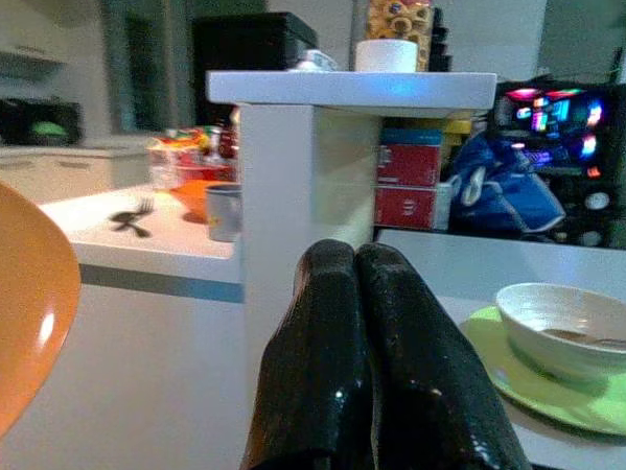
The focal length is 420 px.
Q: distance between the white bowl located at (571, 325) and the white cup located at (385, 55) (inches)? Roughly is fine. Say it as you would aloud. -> fifteen inches
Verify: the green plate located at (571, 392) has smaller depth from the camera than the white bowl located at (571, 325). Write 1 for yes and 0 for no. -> 1
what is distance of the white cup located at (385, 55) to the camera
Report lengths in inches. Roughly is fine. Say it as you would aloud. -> twenty inches
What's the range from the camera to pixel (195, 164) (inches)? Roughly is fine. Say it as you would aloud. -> forty inches
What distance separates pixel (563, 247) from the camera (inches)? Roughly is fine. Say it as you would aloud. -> thirty-seven inches
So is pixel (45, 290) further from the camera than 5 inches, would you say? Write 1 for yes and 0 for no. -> 1
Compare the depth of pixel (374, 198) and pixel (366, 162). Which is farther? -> pixel (374, 198)
